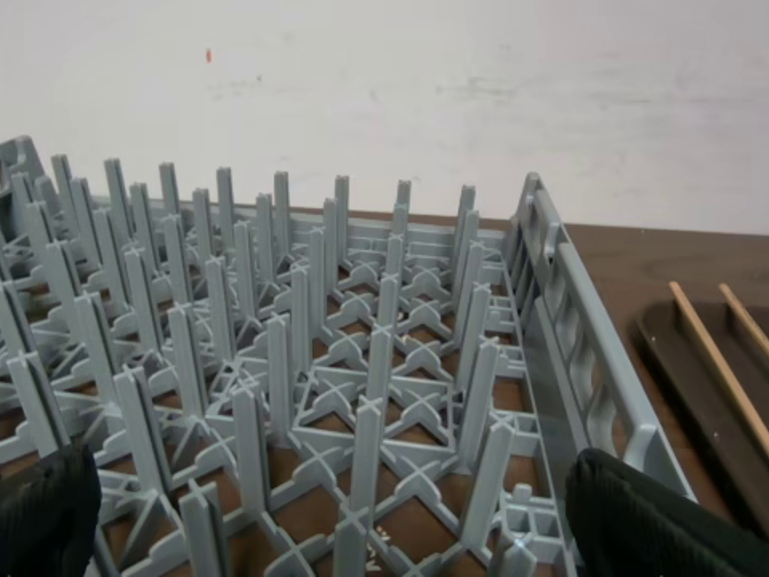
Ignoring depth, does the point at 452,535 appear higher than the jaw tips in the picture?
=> No.
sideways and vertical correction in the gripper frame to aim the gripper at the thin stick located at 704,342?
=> Move 27.0 centimetres to the right and 12.9 centimetres down.
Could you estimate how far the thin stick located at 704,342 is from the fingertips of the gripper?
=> I estimate 39.2 centimetres.
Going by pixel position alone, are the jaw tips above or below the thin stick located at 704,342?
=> In the image, the jaw tips are below the thin stick located at 704,342.
